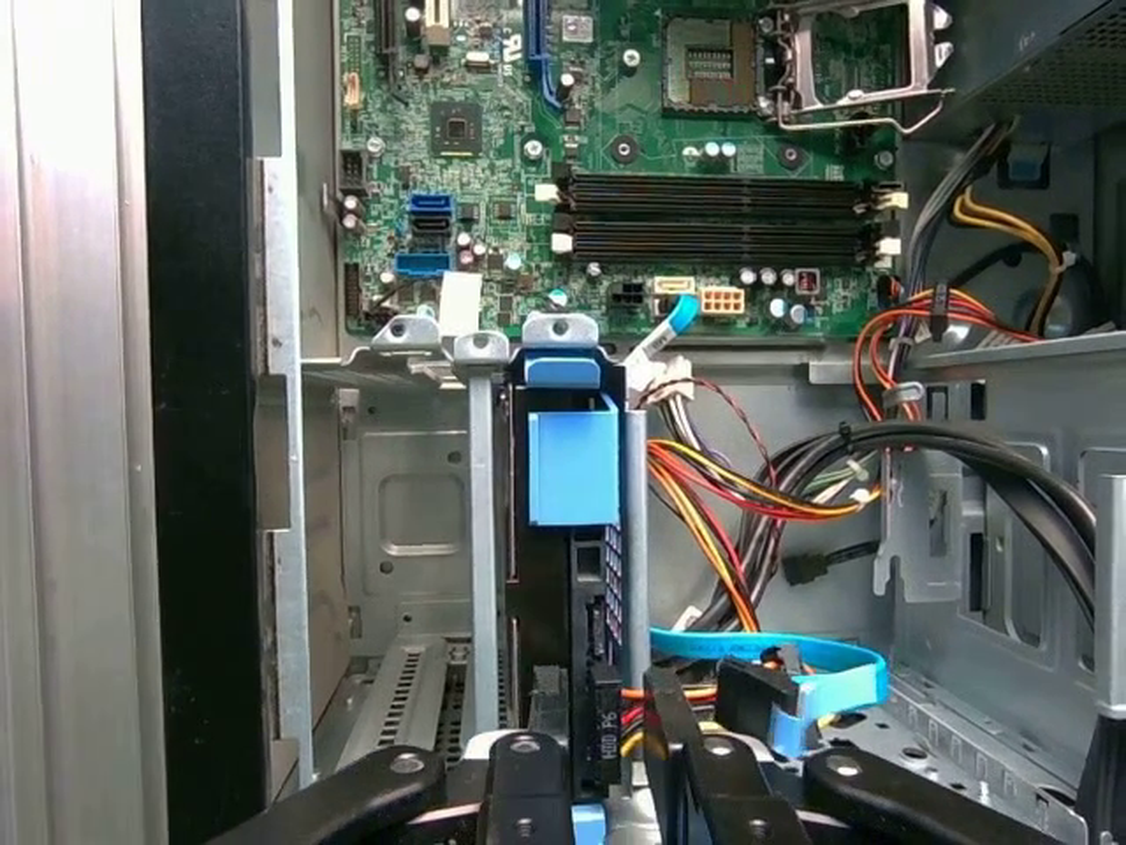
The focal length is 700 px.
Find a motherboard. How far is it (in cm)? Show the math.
Position in the image: (584, 157)
Opposite edges: (340, 169), (894, 169)
Size in pixels = 894 − 340 = 554 px
Physical size ≈ 24.0 cm
Distance = focal length × physical size ÷ size in pixels = 700 × 24.0 ÷ 554 = 30.3 cm
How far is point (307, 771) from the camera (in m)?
0.145
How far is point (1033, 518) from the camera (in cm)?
21.8
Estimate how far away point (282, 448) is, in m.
0.143
